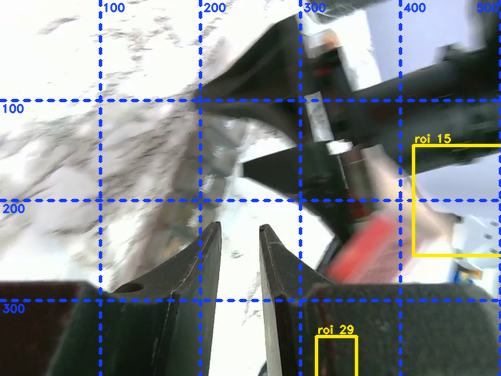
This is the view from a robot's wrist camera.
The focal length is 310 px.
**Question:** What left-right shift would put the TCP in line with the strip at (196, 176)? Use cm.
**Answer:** 3.7 cm left.

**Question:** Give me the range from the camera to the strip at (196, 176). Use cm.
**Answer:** 23.4 cm.

